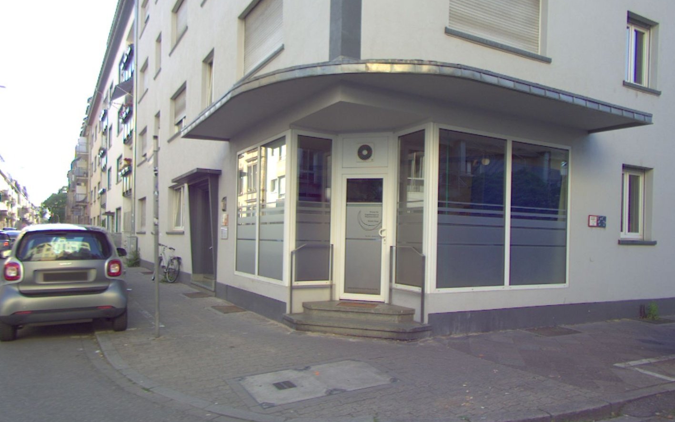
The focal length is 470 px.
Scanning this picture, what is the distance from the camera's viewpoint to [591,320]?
8.55 meters

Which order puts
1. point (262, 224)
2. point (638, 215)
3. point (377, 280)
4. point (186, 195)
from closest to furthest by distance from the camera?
point (377, 280) → point (262, 224) → point (638, 215) → point (186, 195)

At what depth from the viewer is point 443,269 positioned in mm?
7058

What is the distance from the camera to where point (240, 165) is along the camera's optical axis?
9.52m

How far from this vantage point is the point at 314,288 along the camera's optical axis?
7.63m

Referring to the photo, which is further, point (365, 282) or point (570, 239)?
point (570, 239)

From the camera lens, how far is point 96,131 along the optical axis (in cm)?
3884

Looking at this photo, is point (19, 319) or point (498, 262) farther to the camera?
point (498, 262)

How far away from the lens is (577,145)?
8761 mm

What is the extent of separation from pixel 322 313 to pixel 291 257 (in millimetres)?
1002

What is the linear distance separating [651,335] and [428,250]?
3.79m

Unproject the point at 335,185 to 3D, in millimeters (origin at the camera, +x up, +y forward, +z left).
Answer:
(406, 7874, 38)

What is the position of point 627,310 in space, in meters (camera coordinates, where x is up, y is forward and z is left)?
(-1.88, 9.50, -5.68)

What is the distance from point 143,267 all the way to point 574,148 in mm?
14606

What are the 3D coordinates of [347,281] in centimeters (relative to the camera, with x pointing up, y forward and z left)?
(-112, 776, -16)

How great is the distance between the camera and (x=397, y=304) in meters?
7.30

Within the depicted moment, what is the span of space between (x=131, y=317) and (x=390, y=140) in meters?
5.17

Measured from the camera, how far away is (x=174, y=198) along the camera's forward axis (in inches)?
597

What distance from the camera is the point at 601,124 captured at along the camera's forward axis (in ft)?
28.0

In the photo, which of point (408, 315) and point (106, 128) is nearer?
point (408, 315)

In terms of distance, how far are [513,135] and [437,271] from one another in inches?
101

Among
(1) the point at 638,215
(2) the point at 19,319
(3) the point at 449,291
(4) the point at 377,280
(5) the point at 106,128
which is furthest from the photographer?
(5) the point at 106,128

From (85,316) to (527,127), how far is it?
740cm
